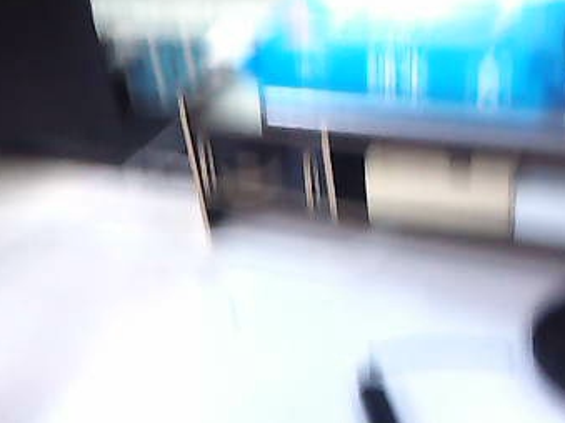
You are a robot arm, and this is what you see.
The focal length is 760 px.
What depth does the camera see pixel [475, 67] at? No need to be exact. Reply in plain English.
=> The distance between the lens and pixel [475, 67] is 0.42 metres.
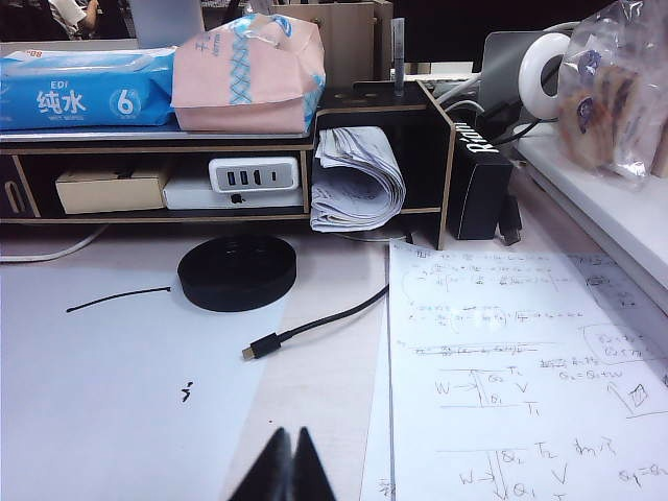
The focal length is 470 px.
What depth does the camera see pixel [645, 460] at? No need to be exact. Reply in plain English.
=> The distance between the lens and pixel [645, 460] is 0.26 metres.
